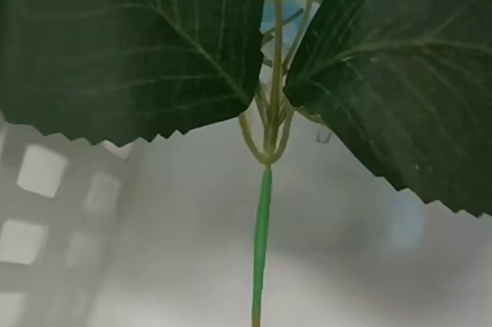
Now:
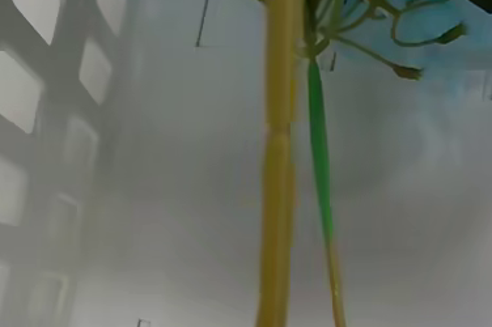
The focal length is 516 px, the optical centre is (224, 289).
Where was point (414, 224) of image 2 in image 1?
[374, 289]
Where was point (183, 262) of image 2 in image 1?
[177, 291]
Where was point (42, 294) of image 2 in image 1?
[61, 306]
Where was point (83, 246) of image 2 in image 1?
[101, 267]
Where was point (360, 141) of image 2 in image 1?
[340, 209]
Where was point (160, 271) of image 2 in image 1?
[157, 296]
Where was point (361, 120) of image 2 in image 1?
[345, 190]
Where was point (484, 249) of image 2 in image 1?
[434, 321]
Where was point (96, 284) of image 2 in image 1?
[107, 299]
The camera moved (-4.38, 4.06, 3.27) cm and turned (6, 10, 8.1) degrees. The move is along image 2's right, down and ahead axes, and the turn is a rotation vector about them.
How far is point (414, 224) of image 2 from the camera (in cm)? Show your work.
Same point in image 1: (374, 289)
Lens distortion: small
With the camera's turn undone = (374, 289) rotated by (-6, -10, -8.1) degrees = (283, 328)
Shift in x = 283 - 414 = -131 px
Pixels from centre = 283 - 224 = 59 px
Depth = (focal length * move right - pixels from centre * move ahead) / shift = (516 * (-4.38) - 59 * 3.27) / (-131) = (-2260.08 - 192.93) / (-131) = -2453.01 / (-131) = 18.7 cm
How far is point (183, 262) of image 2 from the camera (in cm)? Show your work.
Same point in image 1: (177, 291)
Lens distortion: small
With the camera's turn undone = (177, 291) rotated by (-6, -10, -8.1) degrees = (88, 360)
Shift in y = 360 - 262 = 98 px
Pixels from centre = 360 - 289 = 71 px
Depth = (focal length * move down - pixels from centre * move ahead) / shift = (516 * 4.06 - 71 * 3.27) / 98 = (2094.96 - 232.17) / 98 = 1862.79 / 98 = 19.0 cm
